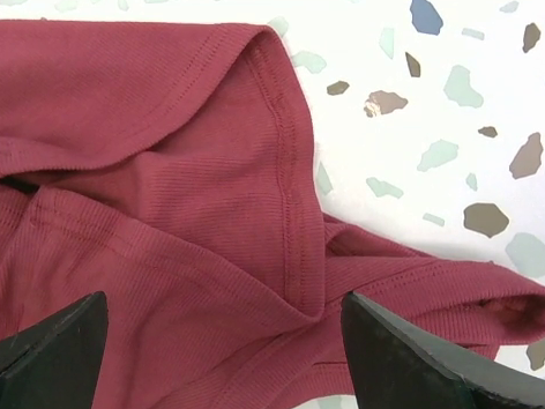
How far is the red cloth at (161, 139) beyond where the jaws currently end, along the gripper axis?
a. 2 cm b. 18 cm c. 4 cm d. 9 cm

d

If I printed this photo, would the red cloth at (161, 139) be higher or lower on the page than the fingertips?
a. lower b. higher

b

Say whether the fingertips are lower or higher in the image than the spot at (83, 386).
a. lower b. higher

b

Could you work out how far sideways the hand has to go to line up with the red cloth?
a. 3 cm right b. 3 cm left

b

